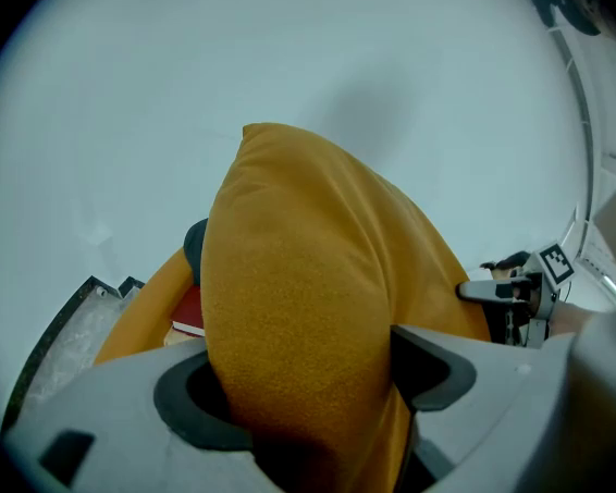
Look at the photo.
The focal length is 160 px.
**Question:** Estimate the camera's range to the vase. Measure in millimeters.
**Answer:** I don't see a vase.

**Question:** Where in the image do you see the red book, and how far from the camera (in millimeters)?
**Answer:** column 189, row 313, 438mm

